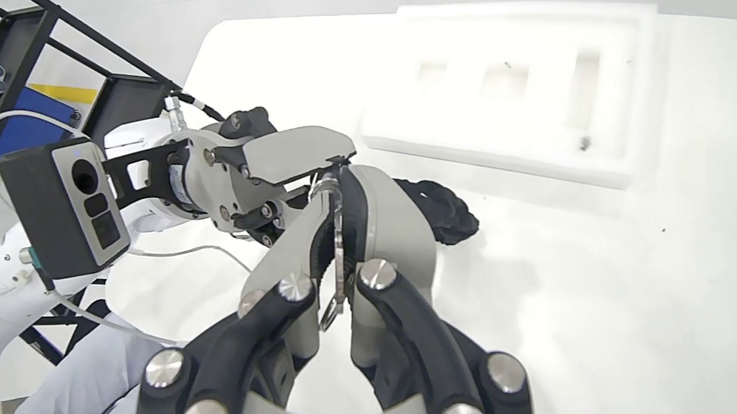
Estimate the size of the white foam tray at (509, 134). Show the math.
Real size: about 30.0 cm
Edges: (392, 58), (647, 99)
Size in the image = sqrt((647 - 392)^2 + (99 - 58)^2) = 258 px
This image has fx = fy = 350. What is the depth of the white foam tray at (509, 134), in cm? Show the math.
Depth = focal length * real size / size in the image = 350 * 30.0 / 258 = 40.7 cm
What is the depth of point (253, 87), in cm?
61.4
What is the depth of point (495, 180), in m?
0.413
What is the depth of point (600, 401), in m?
0.316
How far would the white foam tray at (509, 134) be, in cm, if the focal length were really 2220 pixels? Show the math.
Depth = focal length * real size / size in the image = 2220 * 30.0 / 258 = 258.1 cm
